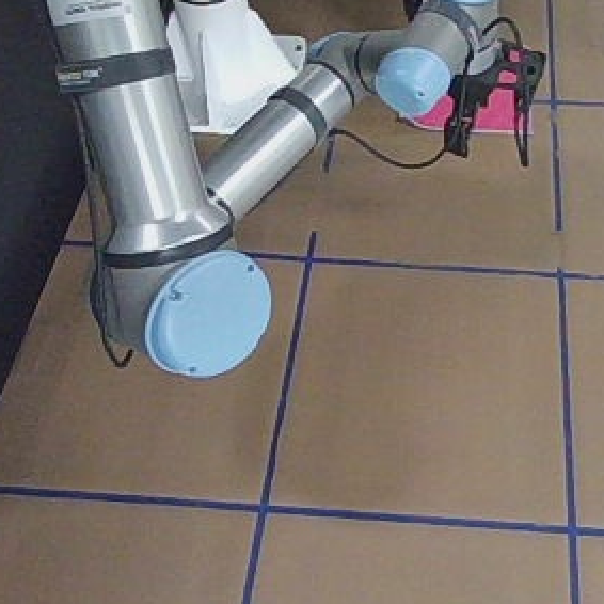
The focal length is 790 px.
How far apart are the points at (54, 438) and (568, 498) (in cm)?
69.9
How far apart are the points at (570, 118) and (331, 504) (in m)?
0.828
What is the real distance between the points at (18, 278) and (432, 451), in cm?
77.3
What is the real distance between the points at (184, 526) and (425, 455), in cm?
32.4
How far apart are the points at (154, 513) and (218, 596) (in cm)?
14.2
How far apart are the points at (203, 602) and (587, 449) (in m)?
0.530
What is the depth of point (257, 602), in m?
0.958
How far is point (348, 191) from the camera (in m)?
1.340
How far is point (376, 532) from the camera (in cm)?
100.6
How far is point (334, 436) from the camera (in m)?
1.083
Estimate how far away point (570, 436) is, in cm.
108.4
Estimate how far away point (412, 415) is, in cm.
110.0
